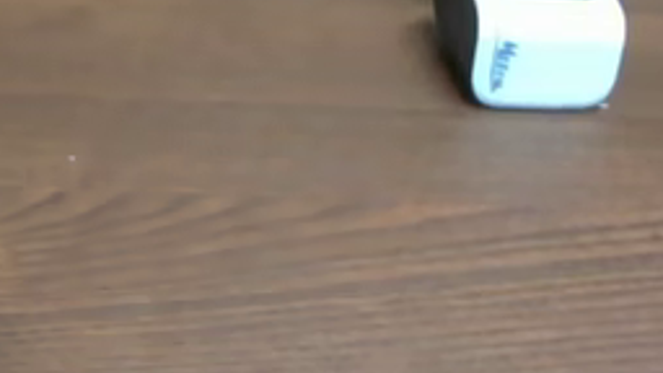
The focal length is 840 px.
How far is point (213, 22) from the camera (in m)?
0.573
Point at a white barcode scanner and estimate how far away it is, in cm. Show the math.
Position in the image: (532, 24)
Opposite edges: (436, 5), (620, 5)
Apparent size = 620 - 436 = 184 px
True size ≈ 10.9 cm
Depth = focal length × true size / apparent size = 840 × 10.9 / 184 = 49.8 cm
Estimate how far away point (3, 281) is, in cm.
34.4
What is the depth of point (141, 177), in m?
0.412
